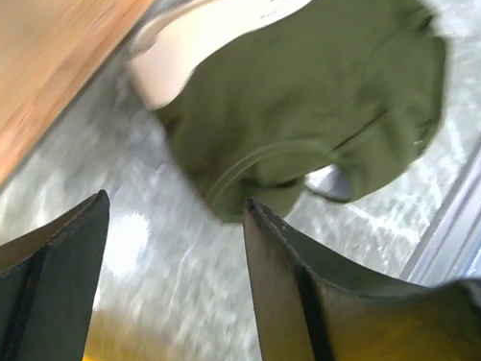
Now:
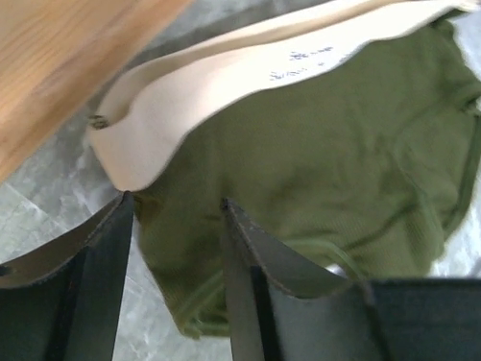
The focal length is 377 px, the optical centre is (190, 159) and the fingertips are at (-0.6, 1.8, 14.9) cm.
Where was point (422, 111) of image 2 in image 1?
[387, 38]
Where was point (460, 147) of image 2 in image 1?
[426, 67]
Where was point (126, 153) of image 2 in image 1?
[153, 77]
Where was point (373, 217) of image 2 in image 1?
[355, 123]
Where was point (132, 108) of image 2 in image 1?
[153, 44]
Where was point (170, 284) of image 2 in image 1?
[198, 179]
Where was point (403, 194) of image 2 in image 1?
[378, 104]
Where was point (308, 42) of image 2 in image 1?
out of view
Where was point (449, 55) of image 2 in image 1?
out of view
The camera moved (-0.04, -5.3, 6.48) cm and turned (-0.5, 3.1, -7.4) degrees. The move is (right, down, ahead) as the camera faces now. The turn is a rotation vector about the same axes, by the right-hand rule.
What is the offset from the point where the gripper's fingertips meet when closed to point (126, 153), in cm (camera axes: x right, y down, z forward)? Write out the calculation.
Same point in image 1: (153, 77)
Lens distortion: small
With the camera's turn undone = (153, 77) rotated by (0.5, -3.1, 7.4) degrees = (143, 68)
Parallax in y = 68 - 153 = -85 px
Pixels from centre = 68 - 159 = -91 px
Depth = (focal length × move down - pixels from centre × move ahead) / parallax = (377 × (-5.3) - (-91) × 6.48) / (-85) = (-1998.1 - (-589.68)) / (-85) = -1408.42 / (-85) = 16.6 cm
Right of the camera = (x - centre x) × depth / focal length = (126 - 190) × 16.6 / 377 = -2.8 cm
Down from the camera = (y - centre y) × depth / focal length = (153 - 159) × 16.6 / 377 = -0.3 cm
Offset = (right, down, depth) - fingertips = (-2.8, -0.3, 16.6) - (-0.6, 1.8, 14.9) = (-2.2, -2.1, 1.7) cm
Would the fingertips close on that exact spot? no
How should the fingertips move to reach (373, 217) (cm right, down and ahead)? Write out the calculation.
Same point in image 1: (355, 123)
Lens distortion: small
With the camera's turn undone = (355, 123) rotated by (0.5, -3.1, 7.4) degrees = (335, 140)
Parallax in y = 140 - 217 = -77 px
Pixels from centre = 140 - 159 = -19 px
Depth = (focal length × move down - pixels from centre × move ahead) / parallax = (377 × (-5.3) - (-19) × 6.48) / (-77) = (-1998.1 - (-123.12)) / (-77) = -1874.98 / (-77) = 24.4 cm
Right of the camera ≈ 12.0 cm
Down from the camera ≈ 3.8 cm
Offset = (right, down, depth) - fingertips = (12.0, 3.8, 24.4) - (-0.6, 1.8, 14.9) = (12.6, 2.0, 9.5) cm
Would the fingertips close on that exact spot? no
